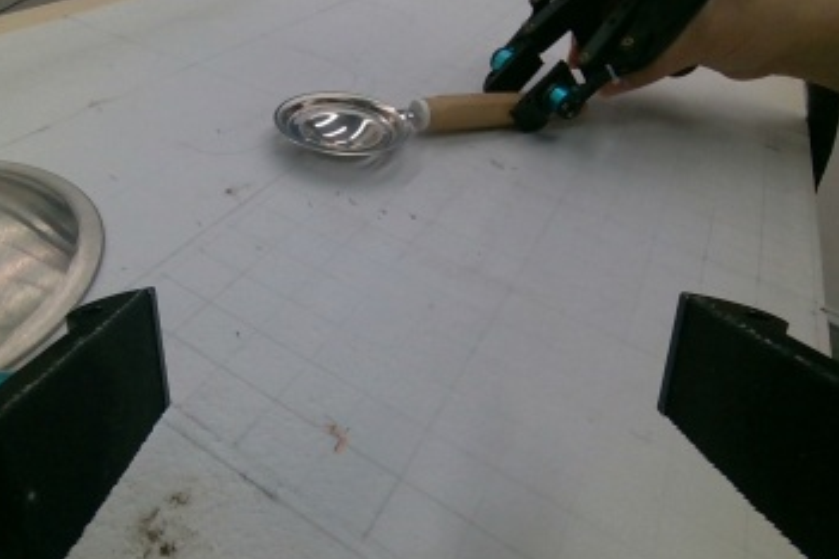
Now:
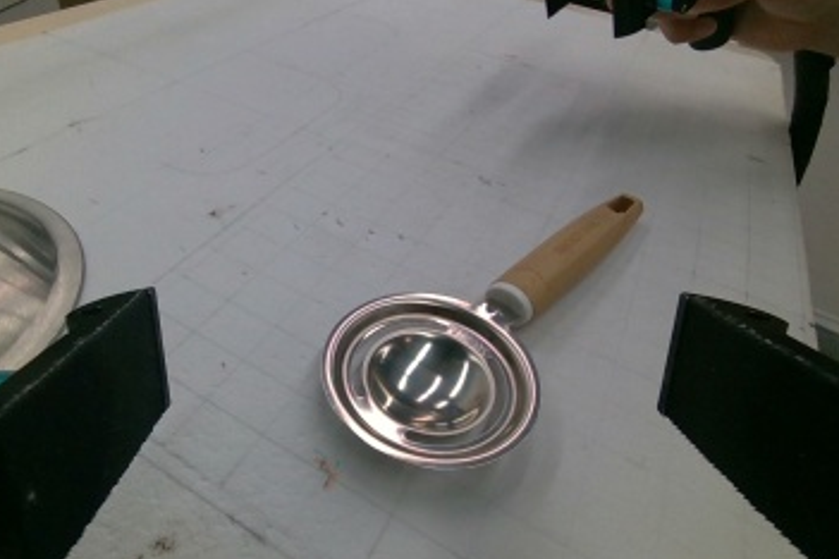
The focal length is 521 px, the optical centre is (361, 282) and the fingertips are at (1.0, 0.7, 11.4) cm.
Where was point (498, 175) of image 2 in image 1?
[510, 159]
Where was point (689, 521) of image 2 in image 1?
[693, 493]
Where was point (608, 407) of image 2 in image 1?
[614, 383]
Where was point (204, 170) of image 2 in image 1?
[220, 150]
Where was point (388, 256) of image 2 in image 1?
[400, 235]
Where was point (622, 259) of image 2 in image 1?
[633, 242]
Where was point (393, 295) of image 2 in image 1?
[404, 271]
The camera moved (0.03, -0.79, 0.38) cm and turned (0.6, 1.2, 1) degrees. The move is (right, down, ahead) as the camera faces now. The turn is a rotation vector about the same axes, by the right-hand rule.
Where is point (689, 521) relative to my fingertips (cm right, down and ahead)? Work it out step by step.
Same point in image 1: (693, 493)
Lens distortion: small
Without the rotation = (693, 493) rotated by (-0.6, -1.2, -1) degrees = (683, 491)
Parallax in y = 491 - 521 = -30 px
Pixels from centre = 491 - 282 = 209 px
Depth = (focal length × move down - pixels from centre × move ahead) / parallax = (521 × (-0.79) - 209 × 0.38) / (-30) = (-411.59 - 79.42) / (-30) = -491.01 / (-30) = 16.4 cm
Right of the camera ≈ 10.5 cm
Down from the camera ≈ 7.7 cm
Offset = (right, down, depth) - fingertips = (10.5, 7.7, 16.4) - (1.0, 0.7, 11.4) = (9.5, 7.0, 5.0) cm
Would the fingertips close on that exact spot? no
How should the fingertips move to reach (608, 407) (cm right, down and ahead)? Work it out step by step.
Same point in image 1: (614, 383)
Lens distortion: small
Without the rotation = (614, 383) rotated by (-0.6, -1.2, -1) degrees = (603, 383)
Parallax in y = 383 - 407 = -24 px
Pixels from centre = 383 - 282 = 101 px
Depth = (focal length × move down - pixels from centre × move ahead) / parallax = (521 × (-0.79) - 101 × 0.38) / (-24) = (-411.59 - 38.38) / (-24) = -449.97 / (-24) = 18.7 cm
Right of the camera = (x - centre x) × depth / focal length = (608 - 361) × 18.7 / 521 = 8.9 cm
Down from the camera = (y - centre y) × depth / focal length = (407 - 282) × 18.7 / 521 = 4.5 cm
Offset = (right, down, depth) - fingertips = (8.9, 4.5, 18.7) - (1.0, 0.7, 11.4) = (7.9, 3.8, 7.3) cm
Would the fingertips close on that exact spot? no
